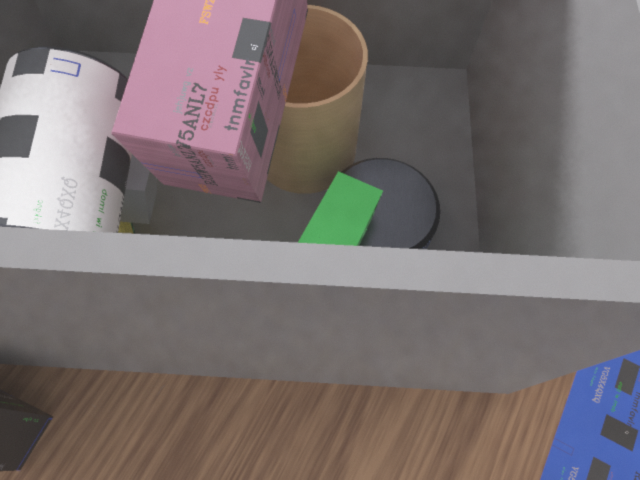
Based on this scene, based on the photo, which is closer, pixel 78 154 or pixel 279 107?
pixel 78 154

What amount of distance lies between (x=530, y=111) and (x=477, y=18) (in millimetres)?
147

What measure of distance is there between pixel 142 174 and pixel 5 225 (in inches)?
4.38

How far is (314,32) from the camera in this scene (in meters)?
0.36

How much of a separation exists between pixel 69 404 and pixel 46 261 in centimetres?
23.8

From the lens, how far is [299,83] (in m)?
0.41

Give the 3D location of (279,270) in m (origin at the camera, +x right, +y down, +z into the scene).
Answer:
(-0.013, 0.009, 0.157)

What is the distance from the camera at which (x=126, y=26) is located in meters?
0.44

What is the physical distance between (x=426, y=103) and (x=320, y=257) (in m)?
0.33

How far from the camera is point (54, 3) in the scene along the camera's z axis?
422mm

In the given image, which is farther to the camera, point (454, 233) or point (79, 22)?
point (79, 22)

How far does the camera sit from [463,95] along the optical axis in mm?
453

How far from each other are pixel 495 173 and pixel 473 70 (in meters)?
0.12

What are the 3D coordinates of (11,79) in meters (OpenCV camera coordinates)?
(-0.166, -0.086, 0.272)

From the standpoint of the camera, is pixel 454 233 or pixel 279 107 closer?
pixel 279 107

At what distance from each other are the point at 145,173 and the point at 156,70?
0.386 ft

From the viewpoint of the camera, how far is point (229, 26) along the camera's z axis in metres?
0.24

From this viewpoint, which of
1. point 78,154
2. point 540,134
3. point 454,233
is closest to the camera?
point 78,154

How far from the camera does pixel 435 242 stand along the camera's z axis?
1.301 ft

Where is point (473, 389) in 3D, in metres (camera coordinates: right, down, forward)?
(0.104, 0.102, 0.344)

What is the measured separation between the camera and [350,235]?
1.045ft

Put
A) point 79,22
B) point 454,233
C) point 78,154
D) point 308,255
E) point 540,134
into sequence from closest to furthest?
point 308,255 < point 78,154 < point 540,134 < point 454,233 < point 79,22

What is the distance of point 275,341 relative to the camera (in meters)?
0.24
